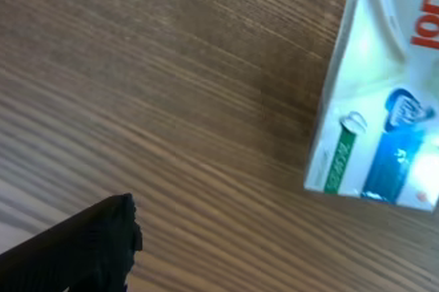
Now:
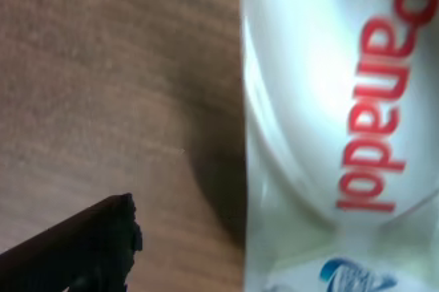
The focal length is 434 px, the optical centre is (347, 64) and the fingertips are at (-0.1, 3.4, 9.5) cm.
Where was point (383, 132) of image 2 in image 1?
out of view
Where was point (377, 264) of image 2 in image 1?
[425, 97]
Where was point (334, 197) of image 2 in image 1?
[411, 34]
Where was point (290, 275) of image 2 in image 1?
[365, 102]
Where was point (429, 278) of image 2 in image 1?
out of view
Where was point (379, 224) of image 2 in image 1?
[434, 60]
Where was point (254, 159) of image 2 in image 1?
[364, 3]
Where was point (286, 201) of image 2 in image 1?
[379, 35]
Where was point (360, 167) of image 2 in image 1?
[432, 11]
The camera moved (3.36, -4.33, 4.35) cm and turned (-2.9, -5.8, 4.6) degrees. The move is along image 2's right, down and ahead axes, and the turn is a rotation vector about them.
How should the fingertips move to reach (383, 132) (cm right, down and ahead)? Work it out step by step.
In image 1: out of view, so can't triangulate
Depth by eye ≈ 7.6 cm
Right of the camera = (x - centre x) × depth / focal length = (383 - 347) × 7.6 / 434 = 0.6 cm
Down from the camera = (y - centre y) × depth / focal length = (132 - 64) × 7.6 / 434 = 1.2 cm
Offset = (right, down, depth) - fingertips = (0.6, 1.2, 7.6) - (-0.1, 3.4, 9.5) = (0.7, -2.2, -1.9) cm
Would the fingertips close on that exact spot? no
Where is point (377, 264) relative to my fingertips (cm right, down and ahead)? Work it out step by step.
In image 1: (425, 97)
Lens distortion: small
Without the rotation = (425, 97) rotated by (2.9, 5.8, -4.6) degrees = (473, 67)
Shift in y = 67 - 264 = -197 px
Pixels from centre = 67 - 64 = 3 px
Depth = (focal length × move down - pixels from centre × move ahead) / shift = (434 × (-4.33) - 3 × 4.35) / (-197) = (-1879.22 - 13.05) / (-197) = -1892.27 / (-197) = 9.6 cm
Right of the camera = (x - centre x) × depth / focal length = (377 - 347) × 9.6 / 434 = 0.7 cm
Down from the camera = (y - centre y) × depth / focal length = (264 - 64) × 9.6 / 434 = 4.4 cm
Offset = (right, down, depth) - fingertips = (0.7, 4.4, 9.6) - (-0.1, 3.4, 9.5) = (0.8, 1.0, 0.1) cm
Would the fingertips close on that exact spot? maybe
